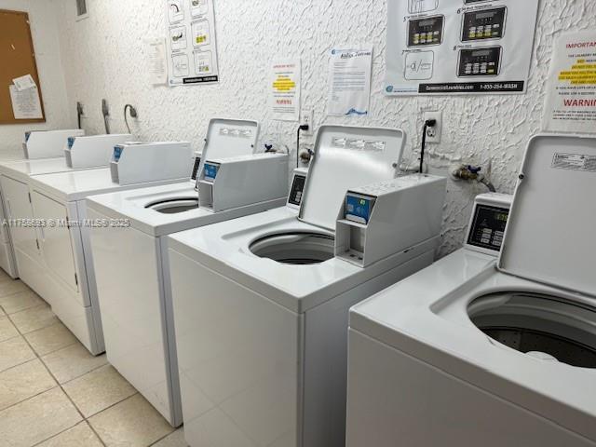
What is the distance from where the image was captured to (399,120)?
5.57 ft

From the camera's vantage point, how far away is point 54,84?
4.20 metres

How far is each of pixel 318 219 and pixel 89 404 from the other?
148cm

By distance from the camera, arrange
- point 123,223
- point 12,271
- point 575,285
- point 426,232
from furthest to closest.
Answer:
point 12,271
point 123,223
point 426,232
point 575,285

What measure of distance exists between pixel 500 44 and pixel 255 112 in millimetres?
1309

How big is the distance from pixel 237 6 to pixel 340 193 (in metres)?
1.29

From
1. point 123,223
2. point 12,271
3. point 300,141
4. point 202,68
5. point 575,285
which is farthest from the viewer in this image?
point 12,271

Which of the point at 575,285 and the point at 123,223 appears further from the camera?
the point at 123,223

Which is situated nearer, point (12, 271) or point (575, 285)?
point (575, 285)

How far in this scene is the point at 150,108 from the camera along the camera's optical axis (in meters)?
3.16

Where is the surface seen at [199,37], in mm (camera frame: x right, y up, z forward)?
(-591, 1118, 2533)

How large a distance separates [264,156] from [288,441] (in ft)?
4.13

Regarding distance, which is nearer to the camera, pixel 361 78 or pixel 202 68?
pixel 361 78

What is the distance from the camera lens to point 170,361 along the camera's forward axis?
1.79m

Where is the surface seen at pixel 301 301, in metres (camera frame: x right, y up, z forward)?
(0.01, -0.20, 1.06)

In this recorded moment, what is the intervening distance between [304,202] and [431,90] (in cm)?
66

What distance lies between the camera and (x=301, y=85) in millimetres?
2037

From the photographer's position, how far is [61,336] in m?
2.67

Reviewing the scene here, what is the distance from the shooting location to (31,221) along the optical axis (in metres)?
2.71

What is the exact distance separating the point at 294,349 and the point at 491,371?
499 millimetres

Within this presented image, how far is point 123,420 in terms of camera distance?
77.8 inches

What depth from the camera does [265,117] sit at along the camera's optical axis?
7.46 feet

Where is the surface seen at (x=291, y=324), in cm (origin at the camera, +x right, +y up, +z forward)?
(-2, -26, 109)
